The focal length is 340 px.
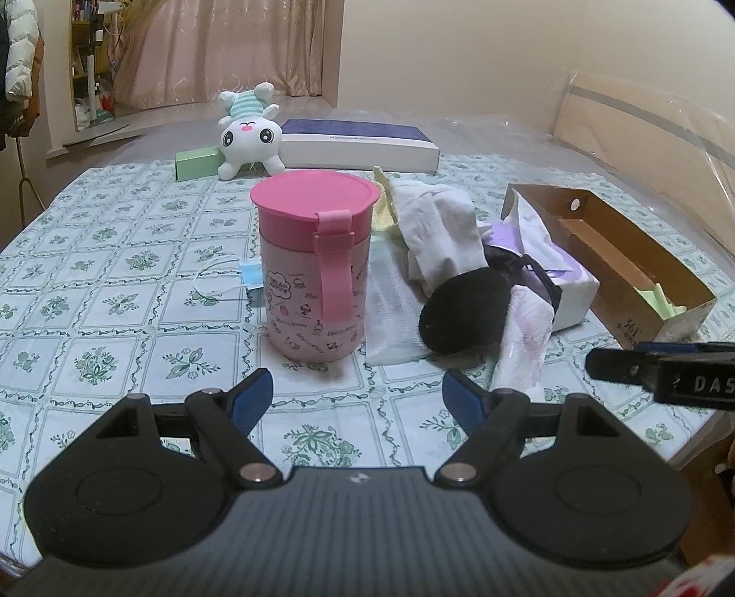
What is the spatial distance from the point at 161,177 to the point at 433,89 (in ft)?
4.14

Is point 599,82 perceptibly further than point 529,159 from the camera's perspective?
Yes

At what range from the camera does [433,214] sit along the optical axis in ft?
1.00

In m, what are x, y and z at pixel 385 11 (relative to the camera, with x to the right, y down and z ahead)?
(0.110, -1.184, 1.090)

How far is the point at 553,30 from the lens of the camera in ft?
3.86

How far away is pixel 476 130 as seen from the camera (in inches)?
45.39

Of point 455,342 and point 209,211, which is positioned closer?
point 455,342

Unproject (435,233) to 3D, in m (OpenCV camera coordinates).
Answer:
(0.069, -0.053, 0.303)

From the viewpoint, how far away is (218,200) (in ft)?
1.70

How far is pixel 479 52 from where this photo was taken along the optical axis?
1.25 meters

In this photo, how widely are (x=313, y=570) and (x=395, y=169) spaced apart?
0.70m

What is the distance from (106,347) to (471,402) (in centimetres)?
31.3

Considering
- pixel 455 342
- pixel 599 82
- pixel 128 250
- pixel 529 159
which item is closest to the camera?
pixel 455 342

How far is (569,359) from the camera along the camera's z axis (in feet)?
0.95

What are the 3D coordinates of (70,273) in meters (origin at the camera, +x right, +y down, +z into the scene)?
(-0.380, -0.023, 0.332)

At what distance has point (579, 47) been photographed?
1234 millimetres

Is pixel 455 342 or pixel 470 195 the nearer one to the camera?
pixel 455 342

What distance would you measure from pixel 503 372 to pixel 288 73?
2.12 meters

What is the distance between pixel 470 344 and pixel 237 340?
0.20 meters

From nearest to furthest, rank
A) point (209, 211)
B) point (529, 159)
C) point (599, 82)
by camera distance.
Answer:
1. point (209, 211)
2. point (529, 159)
3. point (599, 82)

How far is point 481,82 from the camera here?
135.1 cm

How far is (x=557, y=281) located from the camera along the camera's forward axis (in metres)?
0.27

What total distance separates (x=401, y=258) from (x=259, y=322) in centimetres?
15.4
